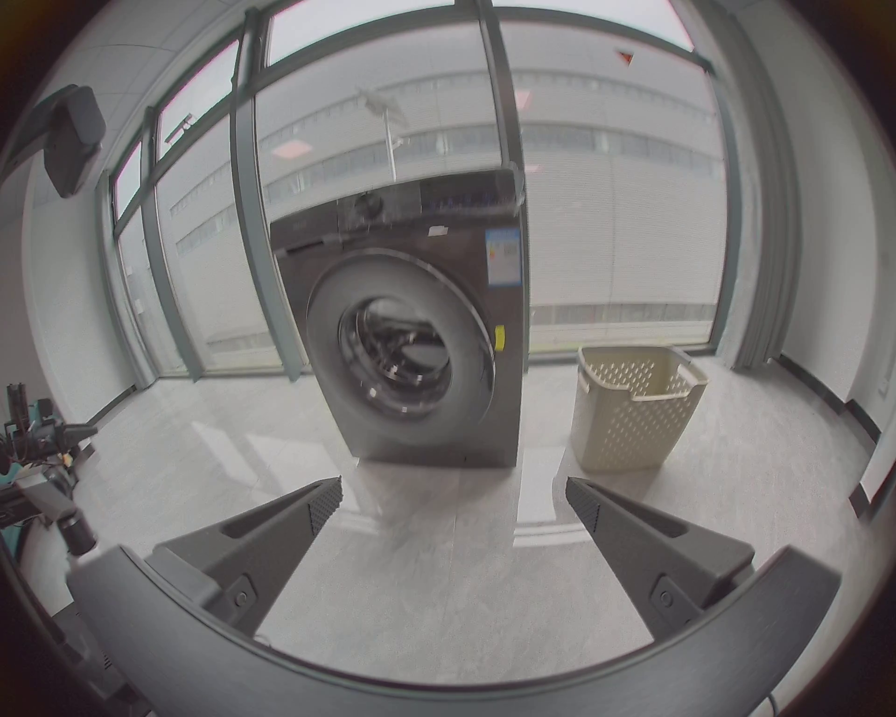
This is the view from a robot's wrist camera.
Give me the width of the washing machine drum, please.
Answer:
0.534m
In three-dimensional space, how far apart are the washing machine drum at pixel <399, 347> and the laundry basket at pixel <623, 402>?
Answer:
0.599m
